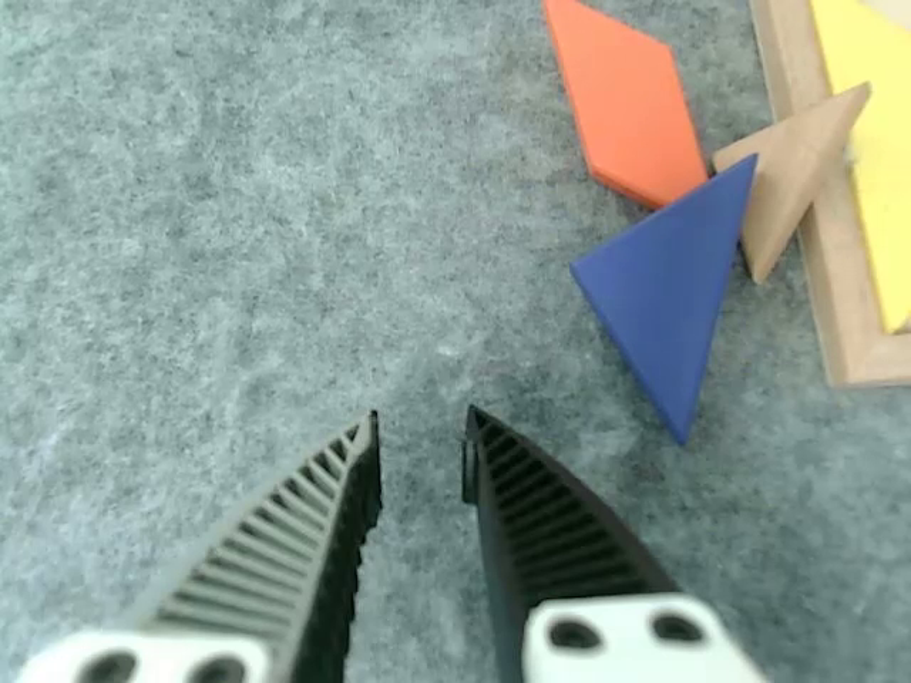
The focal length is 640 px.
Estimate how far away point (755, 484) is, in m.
0.14
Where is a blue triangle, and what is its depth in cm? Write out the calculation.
Pixel: (652, 283)
Opposite edges: (574, 263), (721, 300)
Size in pixels = √((721 - 574)² + (300 - 263)²) = 152 px
True size ≈ 3.3 cm
Depth = focal length · true size / size in pixels = 640 · 3.3 / 152 = 13.9 cm
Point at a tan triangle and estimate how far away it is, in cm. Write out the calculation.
Pixel: (799, 150)
Opposite edges: (742, 140), (818, 186)
Size in pixels = √((818 - 742)² + (186 - 140)²) = 89 px
True size ≈ 2.1 cm
Depth = focal length · true size / size in pixels = 640 · 2.1 / 89 = 15.1 cm
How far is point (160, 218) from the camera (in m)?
0.17
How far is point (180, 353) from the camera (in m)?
0.16
